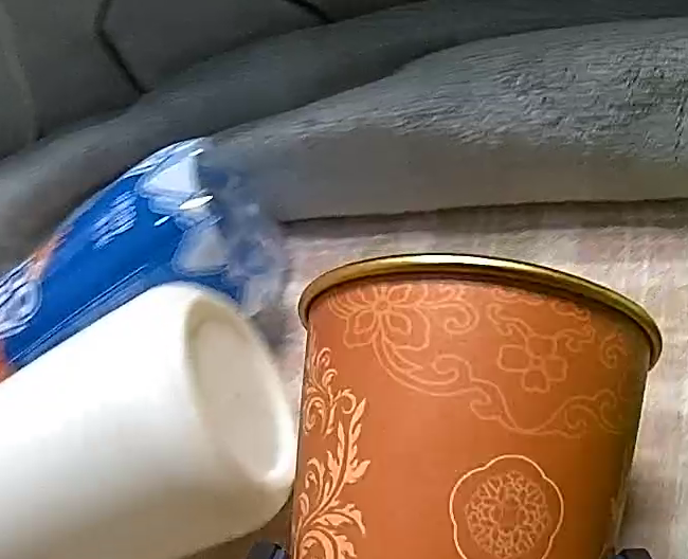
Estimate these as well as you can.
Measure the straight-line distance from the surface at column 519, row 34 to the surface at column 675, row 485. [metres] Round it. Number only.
0.14

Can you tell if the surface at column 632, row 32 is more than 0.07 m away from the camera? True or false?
true

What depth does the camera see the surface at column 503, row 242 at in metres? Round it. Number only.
0.20

